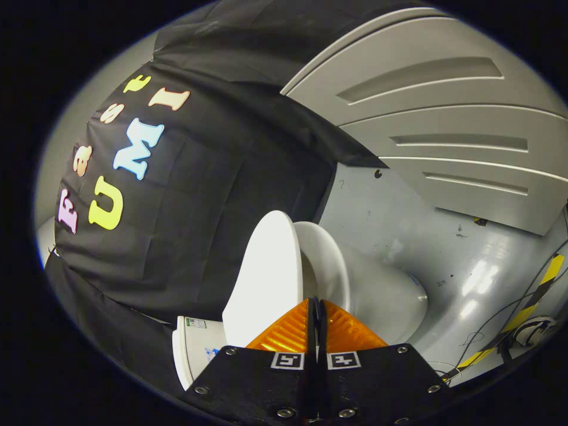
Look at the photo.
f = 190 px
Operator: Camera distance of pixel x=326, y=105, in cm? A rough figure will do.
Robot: Around 24 cm.
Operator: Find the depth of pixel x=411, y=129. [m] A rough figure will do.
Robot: Somewhere near 0.19 m.
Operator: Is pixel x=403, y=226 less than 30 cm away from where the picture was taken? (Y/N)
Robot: N
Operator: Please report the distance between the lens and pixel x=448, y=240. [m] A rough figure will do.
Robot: 0.39 m, roughly.
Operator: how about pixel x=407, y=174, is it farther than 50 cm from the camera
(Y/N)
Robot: N
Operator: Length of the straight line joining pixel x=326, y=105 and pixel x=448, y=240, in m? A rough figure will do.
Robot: approx 0.50 m
